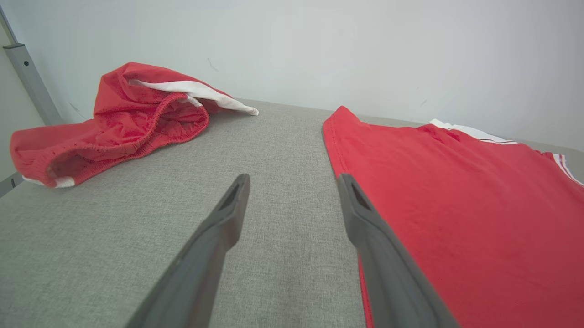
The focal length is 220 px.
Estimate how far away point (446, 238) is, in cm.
20.2
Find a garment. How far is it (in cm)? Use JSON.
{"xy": [477, 199], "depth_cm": 24.4}
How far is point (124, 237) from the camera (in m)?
0.181
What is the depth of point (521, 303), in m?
0.167
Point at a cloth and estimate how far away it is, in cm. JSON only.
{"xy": [155, 103], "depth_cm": 26.5}
